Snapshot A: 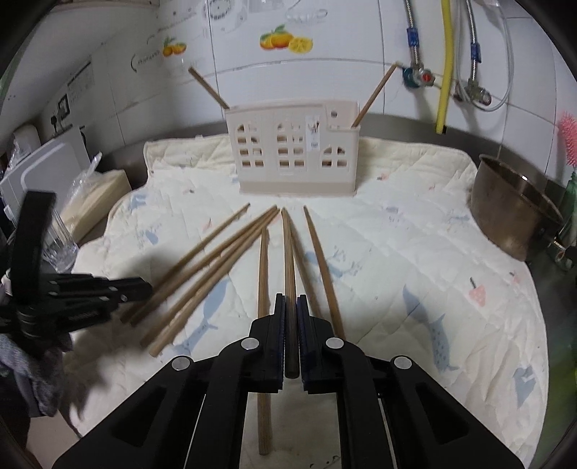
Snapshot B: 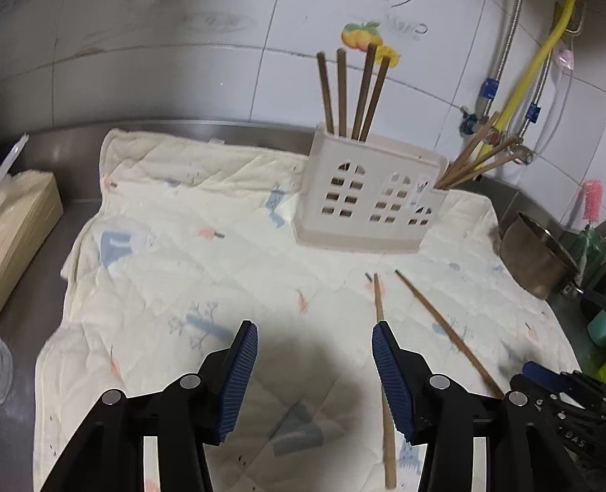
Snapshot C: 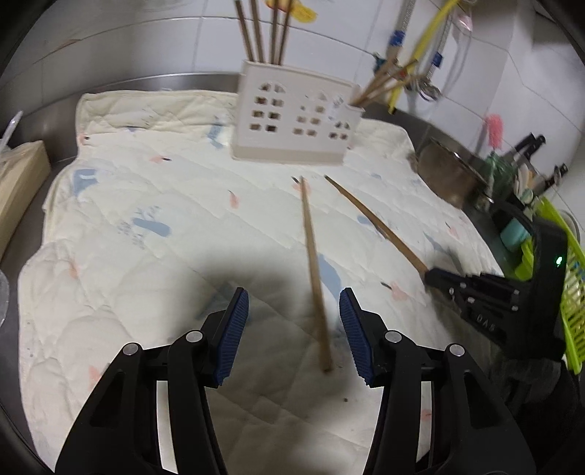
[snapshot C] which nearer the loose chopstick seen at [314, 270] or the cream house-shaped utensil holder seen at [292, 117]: The loose chopstick
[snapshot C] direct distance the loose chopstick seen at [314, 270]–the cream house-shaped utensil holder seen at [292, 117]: 21 cm
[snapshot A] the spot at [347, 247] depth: 24 cm
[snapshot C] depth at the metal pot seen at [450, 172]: 36 cm
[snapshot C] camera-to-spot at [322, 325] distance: 16 cm
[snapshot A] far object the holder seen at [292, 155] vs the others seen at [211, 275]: The holder
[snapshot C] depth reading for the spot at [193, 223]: 21 cm
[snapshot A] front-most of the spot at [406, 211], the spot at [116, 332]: The spot at [116, 332]
